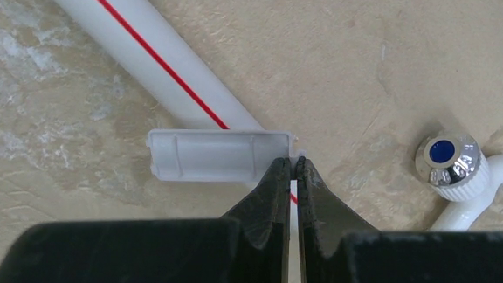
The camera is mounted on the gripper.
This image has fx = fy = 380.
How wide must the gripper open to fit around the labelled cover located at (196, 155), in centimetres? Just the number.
2.1
